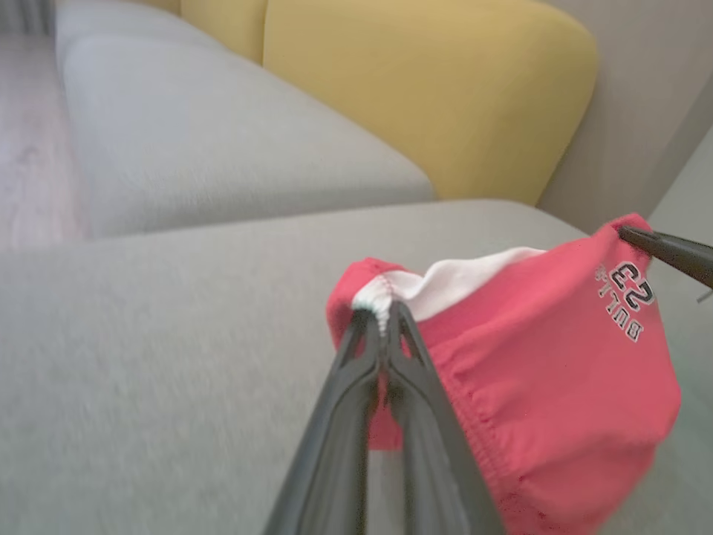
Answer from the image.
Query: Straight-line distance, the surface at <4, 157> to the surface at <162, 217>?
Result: 107.5 centimetres
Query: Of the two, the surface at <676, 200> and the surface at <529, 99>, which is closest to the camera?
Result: the surface at <529, 99>
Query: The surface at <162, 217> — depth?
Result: 46.4 centimetres
